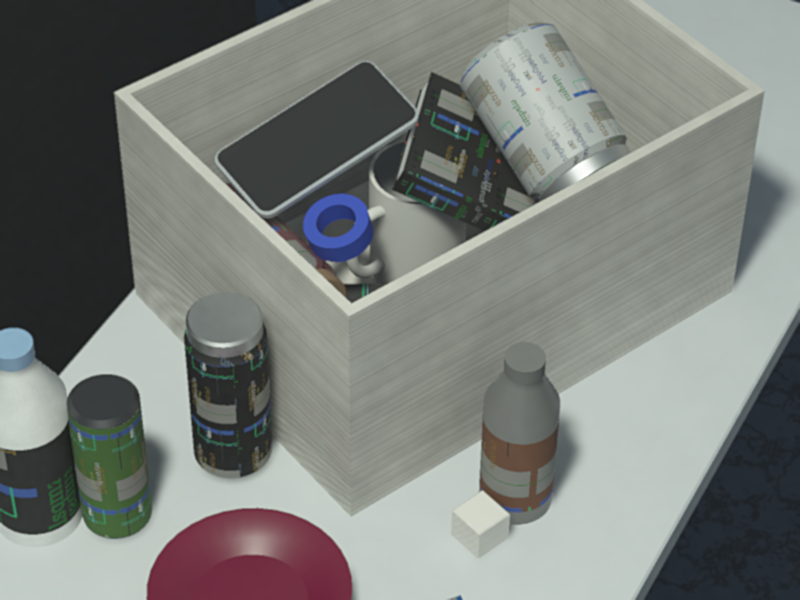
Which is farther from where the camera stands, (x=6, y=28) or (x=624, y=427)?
(x=6, y=28)

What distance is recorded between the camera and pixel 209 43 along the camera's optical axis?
2.47m

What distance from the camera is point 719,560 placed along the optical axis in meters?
2.80

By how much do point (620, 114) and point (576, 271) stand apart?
0.752ft

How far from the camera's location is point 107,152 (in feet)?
7.68

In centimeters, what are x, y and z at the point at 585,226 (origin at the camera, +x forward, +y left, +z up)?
(167.8, -13.9, 5.5)

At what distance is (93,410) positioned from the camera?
5.264 feet

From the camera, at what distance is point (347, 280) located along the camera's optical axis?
1884 millimetres

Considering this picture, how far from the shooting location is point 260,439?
1.71 meters

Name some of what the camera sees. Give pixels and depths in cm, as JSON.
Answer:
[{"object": "jar", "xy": [542, 110], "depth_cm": 174.0}]

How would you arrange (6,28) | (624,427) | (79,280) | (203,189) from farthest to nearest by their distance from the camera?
(79,280) > (6,28) > (624,427) > (203,189)

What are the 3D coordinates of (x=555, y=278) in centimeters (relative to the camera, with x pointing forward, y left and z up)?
(169.5, -11.8, 1.6)

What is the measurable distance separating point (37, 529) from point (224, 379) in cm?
18.2

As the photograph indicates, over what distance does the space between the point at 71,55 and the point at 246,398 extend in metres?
0.65

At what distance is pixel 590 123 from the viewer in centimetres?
174.0

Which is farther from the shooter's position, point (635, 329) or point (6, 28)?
point (6, 28)

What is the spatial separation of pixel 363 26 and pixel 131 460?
0.43 m

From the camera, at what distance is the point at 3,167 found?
215.8 centimetres
